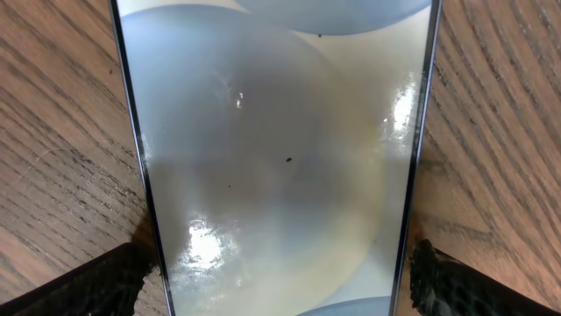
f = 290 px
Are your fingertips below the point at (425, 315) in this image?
No
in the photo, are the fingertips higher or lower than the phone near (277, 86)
Lower
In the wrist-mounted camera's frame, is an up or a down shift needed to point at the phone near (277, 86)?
Up
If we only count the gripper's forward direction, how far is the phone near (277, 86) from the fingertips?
~0.009 m
